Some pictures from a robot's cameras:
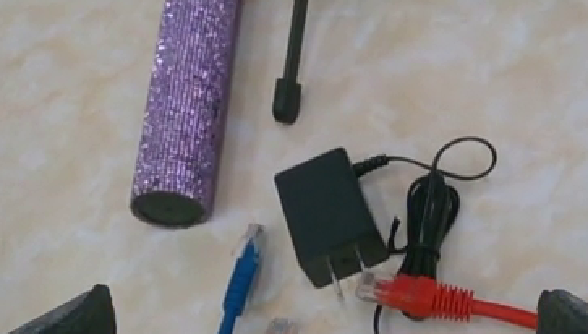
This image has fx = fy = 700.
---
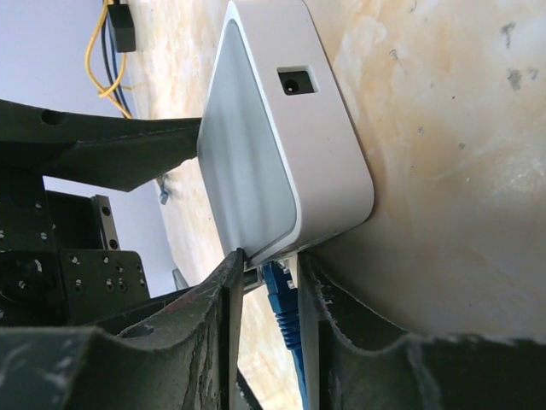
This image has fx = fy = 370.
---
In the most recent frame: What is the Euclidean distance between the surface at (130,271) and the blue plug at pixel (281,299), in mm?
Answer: 101
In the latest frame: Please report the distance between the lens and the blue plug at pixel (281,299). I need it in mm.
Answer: 136
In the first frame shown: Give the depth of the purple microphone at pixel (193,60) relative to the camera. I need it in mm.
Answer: 366
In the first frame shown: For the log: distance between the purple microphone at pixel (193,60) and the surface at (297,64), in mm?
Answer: 53
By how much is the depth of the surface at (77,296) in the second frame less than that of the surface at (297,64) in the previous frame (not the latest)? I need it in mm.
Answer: 200
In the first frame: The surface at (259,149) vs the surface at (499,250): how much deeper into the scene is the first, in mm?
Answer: 80
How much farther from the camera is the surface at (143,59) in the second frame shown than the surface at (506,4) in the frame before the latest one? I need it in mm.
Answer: 101
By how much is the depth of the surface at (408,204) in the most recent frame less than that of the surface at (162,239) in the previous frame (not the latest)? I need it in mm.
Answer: 261
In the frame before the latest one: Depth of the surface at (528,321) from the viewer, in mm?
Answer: 246
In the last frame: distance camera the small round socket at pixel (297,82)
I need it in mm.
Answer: 98
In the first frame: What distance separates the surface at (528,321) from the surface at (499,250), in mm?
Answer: 41
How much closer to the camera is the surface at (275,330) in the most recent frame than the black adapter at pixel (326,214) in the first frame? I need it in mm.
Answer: 77
